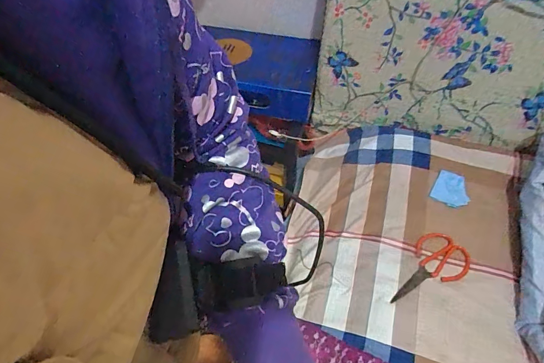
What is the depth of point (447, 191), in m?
0.793
